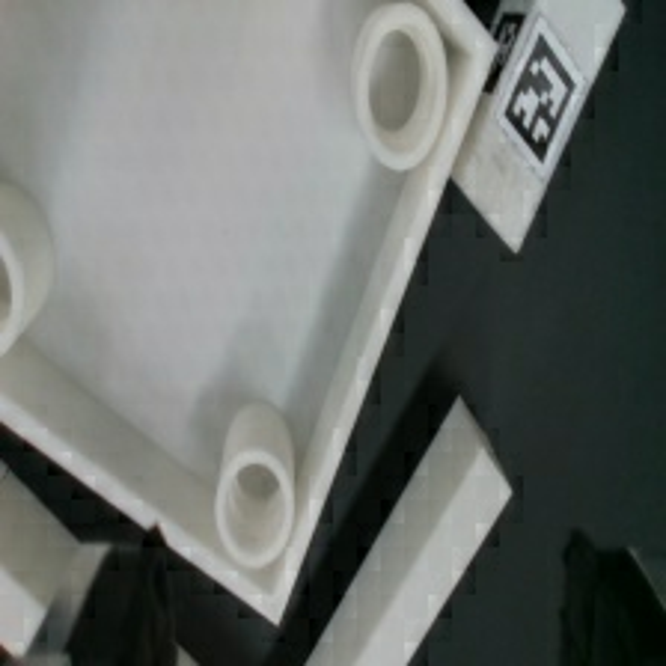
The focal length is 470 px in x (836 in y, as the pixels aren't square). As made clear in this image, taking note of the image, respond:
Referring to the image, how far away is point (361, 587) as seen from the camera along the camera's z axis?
23.8cm

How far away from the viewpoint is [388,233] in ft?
0.690

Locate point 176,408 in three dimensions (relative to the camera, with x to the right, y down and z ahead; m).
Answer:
(-0.075, 0.021, 0.219)

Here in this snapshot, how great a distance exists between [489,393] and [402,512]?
55 millimetres

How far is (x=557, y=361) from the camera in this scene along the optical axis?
238 mm

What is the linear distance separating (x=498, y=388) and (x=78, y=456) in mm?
194

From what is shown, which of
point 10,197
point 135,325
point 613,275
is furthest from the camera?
point 613,275

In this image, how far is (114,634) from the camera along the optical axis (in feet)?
0.220

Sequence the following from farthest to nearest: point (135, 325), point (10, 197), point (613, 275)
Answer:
point (613, 275) > point (135, 325) > point (10, 197)

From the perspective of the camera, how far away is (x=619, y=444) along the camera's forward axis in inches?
9.96

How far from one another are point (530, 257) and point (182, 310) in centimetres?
16.3

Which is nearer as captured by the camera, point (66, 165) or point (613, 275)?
point (66, 165)

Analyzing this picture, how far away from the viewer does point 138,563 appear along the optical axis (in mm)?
76

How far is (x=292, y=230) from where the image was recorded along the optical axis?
0.207 m

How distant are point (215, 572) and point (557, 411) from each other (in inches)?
6.94

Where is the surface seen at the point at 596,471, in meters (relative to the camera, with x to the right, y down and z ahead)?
(0.140, 0.044, 0.255)

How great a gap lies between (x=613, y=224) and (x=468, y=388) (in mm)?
81

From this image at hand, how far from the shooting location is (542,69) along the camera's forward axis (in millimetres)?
177

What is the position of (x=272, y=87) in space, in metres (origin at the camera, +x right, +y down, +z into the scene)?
(-0.027, -0.056, 0.194)

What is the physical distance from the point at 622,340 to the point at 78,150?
0.258 meters

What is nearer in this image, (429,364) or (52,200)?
(52,200)

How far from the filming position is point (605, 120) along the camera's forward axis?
8.47 inches
